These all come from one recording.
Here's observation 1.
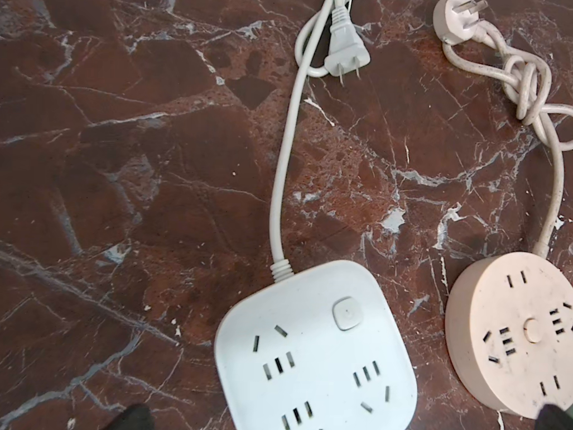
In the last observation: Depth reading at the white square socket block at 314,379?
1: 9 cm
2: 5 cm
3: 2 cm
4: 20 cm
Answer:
4
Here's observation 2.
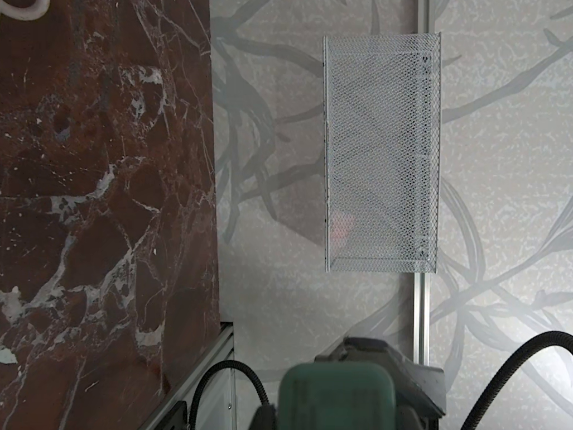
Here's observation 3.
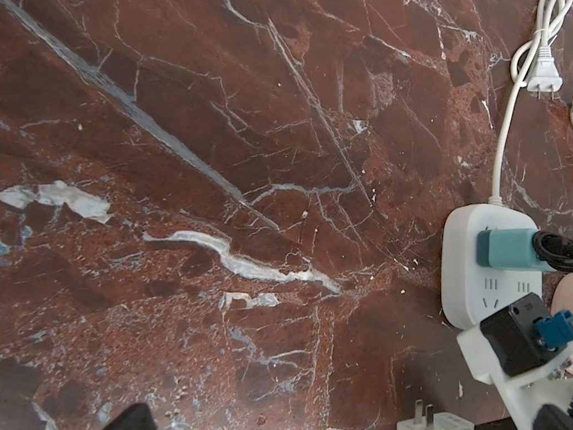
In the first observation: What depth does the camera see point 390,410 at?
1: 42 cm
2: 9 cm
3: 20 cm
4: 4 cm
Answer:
3
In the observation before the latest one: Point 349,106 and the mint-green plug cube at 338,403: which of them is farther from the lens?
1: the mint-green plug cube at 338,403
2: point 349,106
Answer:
2
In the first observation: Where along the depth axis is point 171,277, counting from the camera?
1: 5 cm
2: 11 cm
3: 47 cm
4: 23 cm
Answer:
4
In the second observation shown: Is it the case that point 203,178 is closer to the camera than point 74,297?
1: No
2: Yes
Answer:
1
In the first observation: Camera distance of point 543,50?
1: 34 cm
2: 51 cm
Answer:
1
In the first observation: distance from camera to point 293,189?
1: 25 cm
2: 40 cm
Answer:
1
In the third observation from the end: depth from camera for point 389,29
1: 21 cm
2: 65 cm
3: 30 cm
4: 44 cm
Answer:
3
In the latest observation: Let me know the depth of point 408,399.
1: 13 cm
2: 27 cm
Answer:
2
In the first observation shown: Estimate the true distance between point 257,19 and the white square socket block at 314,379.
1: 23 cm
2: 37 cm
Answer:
1
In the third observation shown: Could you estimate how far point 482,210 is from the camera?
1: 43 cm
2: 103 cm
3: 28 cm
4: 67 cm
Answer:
3
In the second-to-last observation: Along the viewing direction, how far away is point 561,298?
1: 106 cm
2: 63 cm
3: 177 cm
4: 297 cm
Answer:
2
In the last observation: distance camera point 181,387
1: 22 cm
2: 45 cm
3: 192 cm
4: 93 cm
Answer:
1
